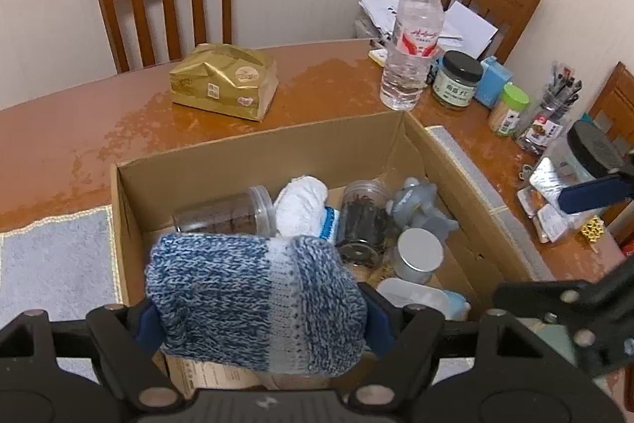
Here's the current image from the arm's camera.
<question>Is the cardboard box nearer to the camera than the rolled sock, or the other way round?</question>
<answer>The rolled sock</answer>
<question>How long is the rolled sock in reality?</question>
<answer>2.9 in</answer>
